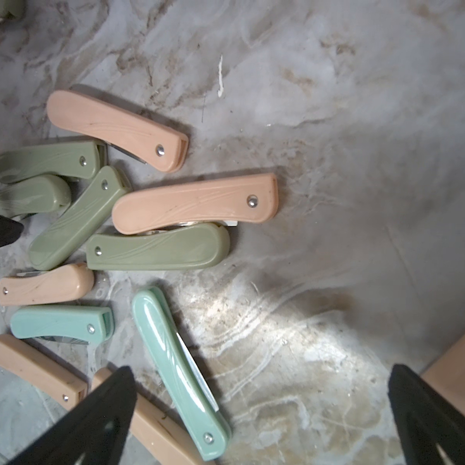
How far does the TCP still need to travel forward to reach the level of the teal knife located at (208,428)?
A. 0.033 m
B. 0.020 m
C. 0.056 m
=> B
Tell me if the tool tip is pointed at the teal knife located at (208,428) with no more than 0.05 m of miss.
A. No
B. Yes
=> A
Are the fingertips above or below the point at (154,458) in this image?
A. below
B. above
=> B
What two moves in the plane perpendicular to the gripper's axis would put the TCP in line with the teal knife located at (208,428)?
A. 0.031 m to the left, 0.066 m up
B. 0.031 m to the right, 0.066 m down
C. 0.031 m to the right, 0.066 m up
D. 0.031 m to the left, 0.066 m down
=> D
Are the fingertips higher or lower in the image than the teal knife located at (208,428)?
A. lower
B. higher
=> B
